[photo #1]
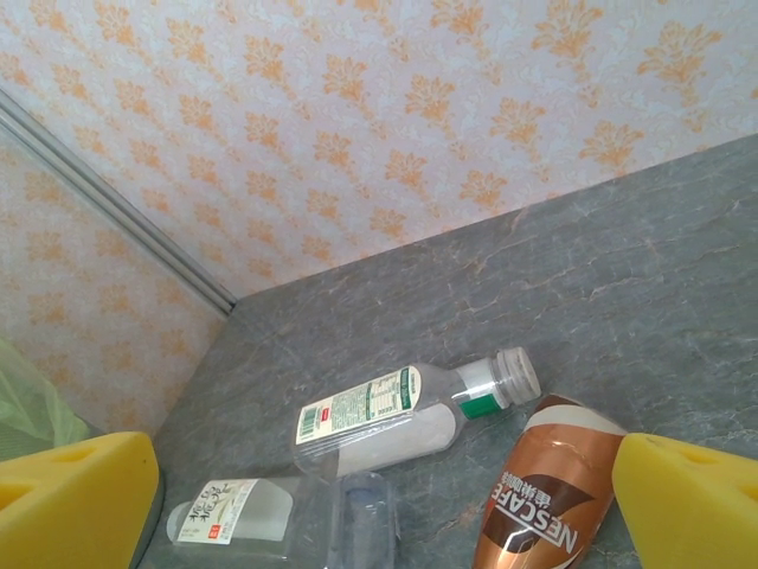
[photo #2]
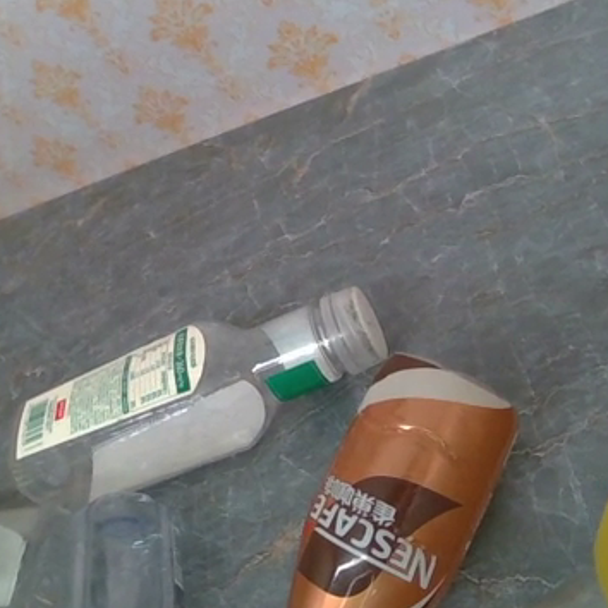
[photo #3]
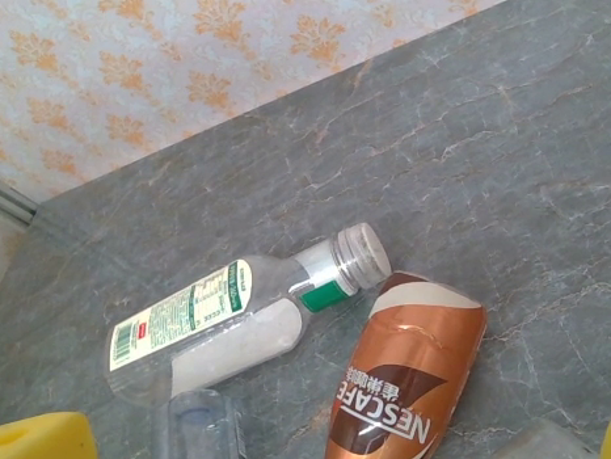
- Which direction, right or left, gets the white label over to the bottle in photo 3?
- right
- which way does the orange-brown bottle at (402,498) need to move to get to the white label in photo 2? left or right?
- left
